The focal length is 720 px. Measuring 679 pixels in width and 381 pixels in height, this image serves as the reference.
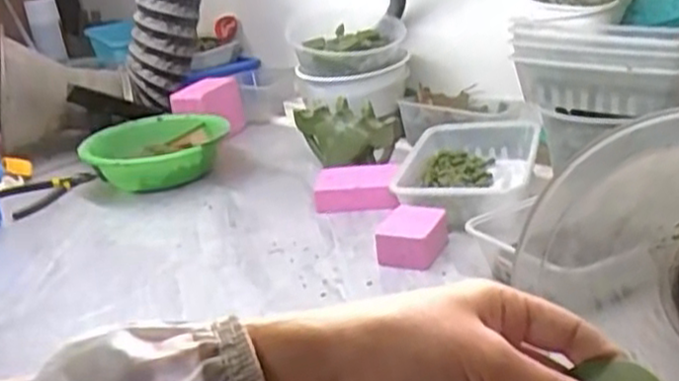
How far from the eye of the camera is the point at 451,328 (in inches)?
10.80

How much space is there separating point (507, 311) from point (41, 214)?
804 mm

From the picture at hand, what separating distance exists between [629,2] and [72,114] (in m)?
0.839

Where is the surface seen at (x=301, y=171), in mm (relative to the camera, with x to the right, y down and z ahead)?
(-51, -26, 988)

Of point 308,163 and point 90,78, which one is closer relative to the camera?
point 308,163

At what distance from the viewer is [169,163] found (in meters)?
0.957

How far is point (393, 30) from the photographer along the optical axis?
1031mm

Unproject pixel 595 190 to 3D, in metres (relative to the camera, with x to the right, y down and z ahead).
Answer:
(0.153, 0.000, 0.420)

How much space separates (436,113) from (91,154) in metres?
0.476

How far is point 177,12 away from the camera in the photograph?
3.858 feet

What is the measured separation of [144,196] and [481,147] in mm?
455

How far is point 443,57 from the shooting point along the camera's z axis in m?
1.162

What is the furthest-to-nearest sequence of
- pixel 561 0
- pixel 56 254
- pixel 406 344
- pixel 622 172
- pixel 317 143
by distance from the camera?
pixel 317 143
pixel 56 254
pixel 561 0
pixel 622 172
pixel 406 344

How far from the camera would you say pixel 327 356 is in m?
0.268

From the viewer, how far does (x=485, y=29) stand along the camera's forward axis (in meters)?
1.202

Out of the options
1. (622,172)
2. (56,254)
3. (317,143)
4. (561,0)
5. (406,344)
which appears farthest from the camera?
(317,143)

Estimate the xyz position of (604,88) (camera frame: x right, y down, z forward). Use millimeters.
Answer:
(280, -108, 747)

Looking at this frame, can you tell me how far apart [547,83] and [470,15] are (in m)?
0.407

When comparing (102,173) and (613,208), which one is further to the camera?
(102,173)

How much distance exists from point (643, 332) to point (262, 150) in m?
0.714

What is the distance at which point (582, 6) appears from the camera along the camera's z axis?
763 millimetres

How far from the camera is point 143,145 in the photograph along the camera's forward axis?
3.501 ft
